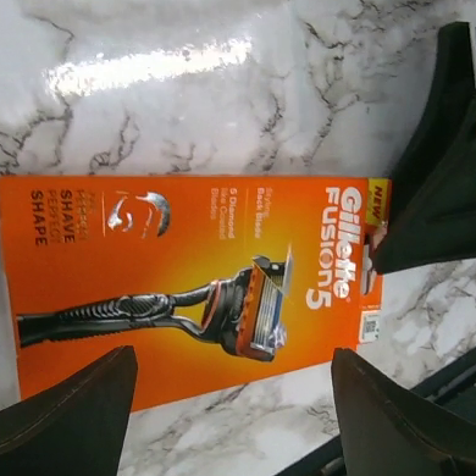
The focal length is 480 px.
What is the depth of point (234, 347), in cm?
22.9
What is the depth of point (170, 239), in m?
0.199
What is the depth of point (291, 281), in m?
0.240
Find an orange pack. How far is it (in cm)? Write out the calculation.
Location: (234, 280)
Endpoints: (192, 177), (192, 396)
Size in the image = 396 - 177 = 219 px
True size ≈ 9.8 cm
Distance = focal length · true size / size in the image = 480 · 9.8 / 219 = 21.5 cm
